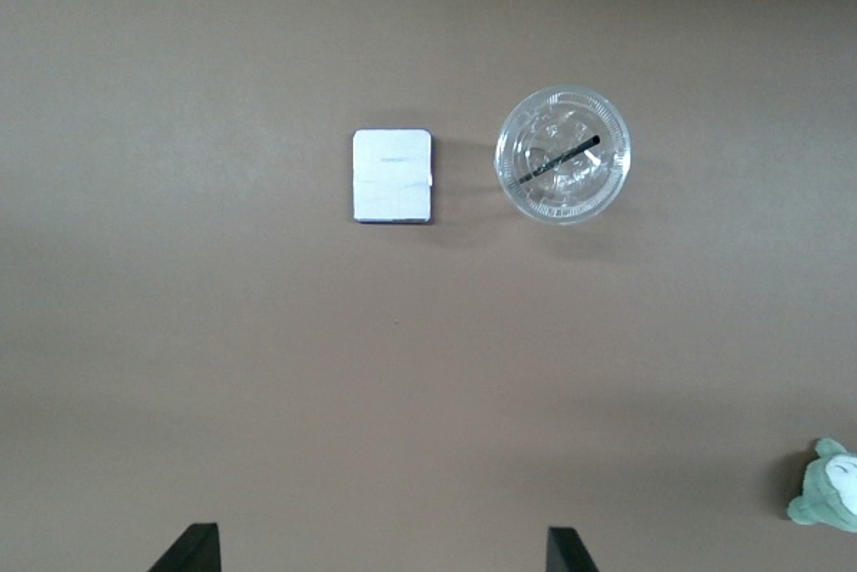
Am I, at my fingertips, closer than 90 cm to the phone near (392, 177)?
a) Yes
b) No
a
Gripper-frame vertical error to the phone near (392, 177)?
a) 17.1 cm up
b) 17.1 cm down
a
